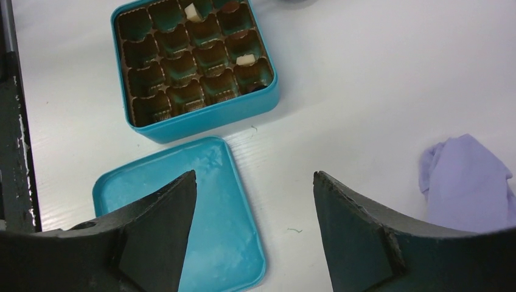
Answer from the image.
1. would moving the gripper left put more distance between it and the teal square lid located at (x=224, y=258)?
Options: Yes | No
No
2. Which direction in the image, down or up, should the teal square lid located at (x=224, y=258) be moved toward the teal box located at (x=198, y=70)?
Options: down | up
up
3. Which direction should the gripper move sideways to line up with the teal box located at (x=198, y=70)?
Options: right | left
left
